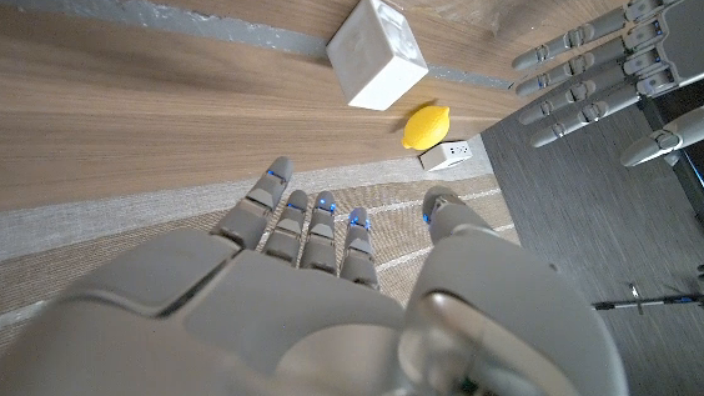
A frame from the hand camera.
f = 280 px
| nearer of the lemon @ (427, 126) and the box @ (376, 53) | the box |
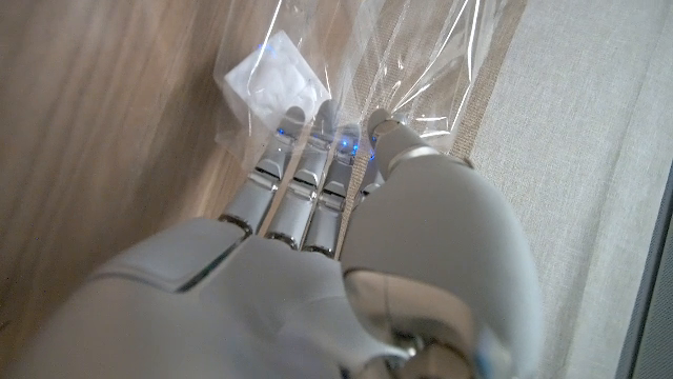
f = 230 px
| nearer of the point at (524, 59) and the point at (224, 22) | the point at (224, 22) |
